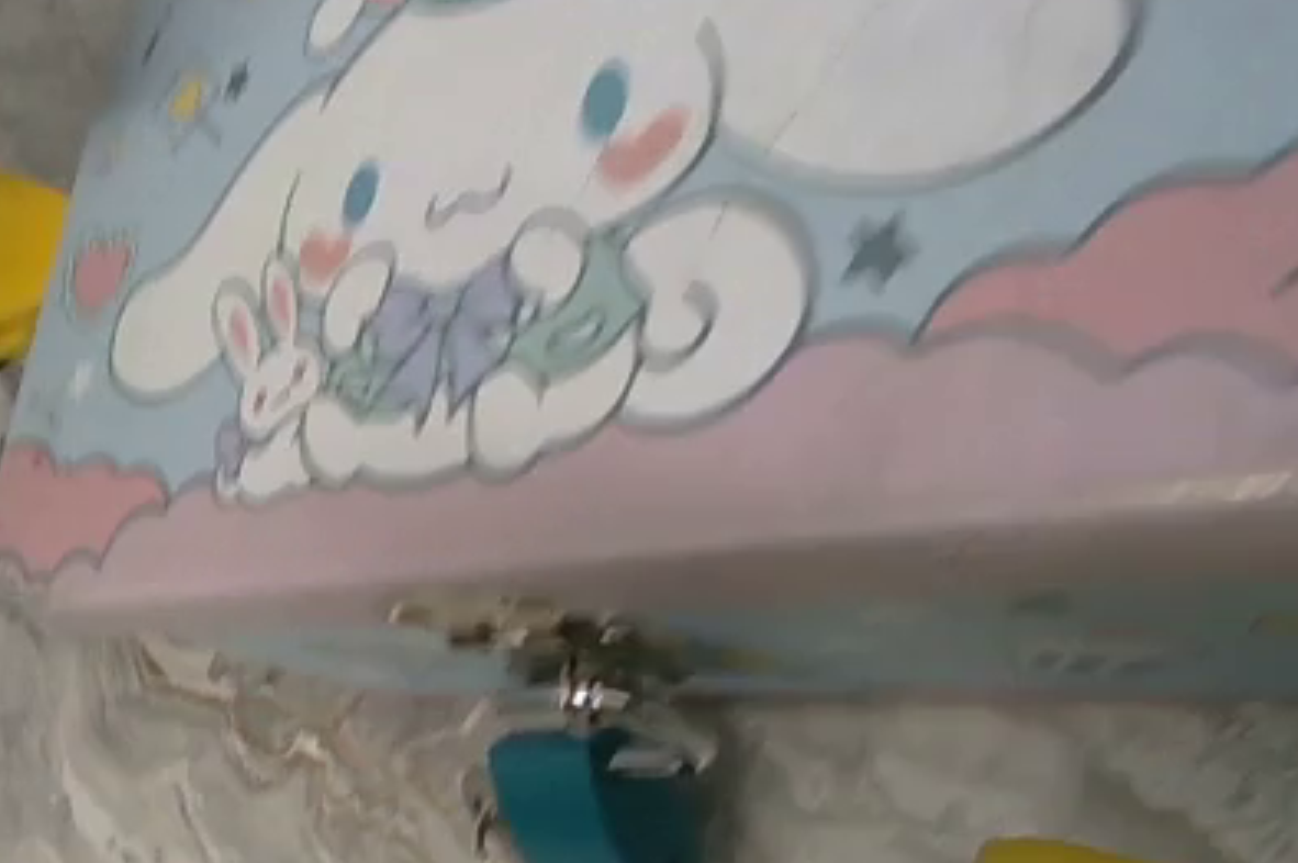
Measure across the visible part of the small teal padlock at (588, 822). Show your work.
Real size ≈ 2.5 cm
Edge pixels: (506, 829), (696, 815)
Size in pixels = √((696 - 506)² + (829 - 815)²) = 191 px
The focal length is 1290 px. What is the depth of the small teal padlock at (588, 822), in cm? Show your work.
Depth = focal length · real size / size in pixels = 1290 · 2.5 / 191 = 16.9 cm
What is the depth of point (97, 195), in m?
0.195
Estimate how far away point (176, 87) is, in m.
0.190
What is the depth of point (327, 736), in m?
0.231
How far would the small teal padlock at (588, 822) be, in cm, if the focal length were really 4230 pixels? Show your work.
Depth = focal length · real size / size in pixels = 4230 · 2.5 / 191 = 55.4 cm
